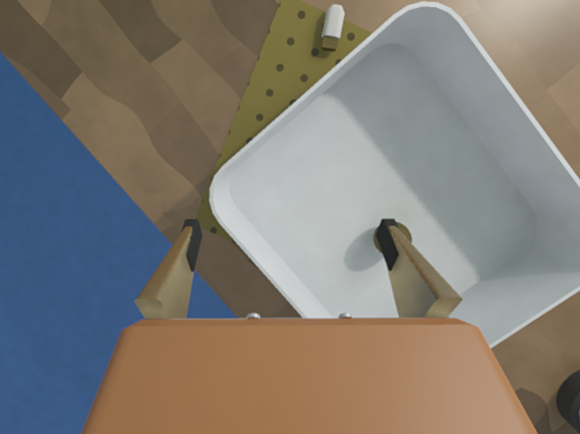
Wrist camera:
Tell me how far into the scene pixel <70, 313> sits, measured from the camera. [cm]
115.8

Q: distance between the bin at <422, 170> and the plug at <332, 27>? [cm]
18.4

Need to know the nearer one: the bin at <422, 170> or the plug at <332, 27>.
plug

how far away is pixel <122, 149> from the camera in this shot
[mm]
320

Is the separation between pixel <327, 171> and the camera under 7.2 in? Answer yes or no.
No

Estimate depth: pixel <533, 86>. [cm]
31.3

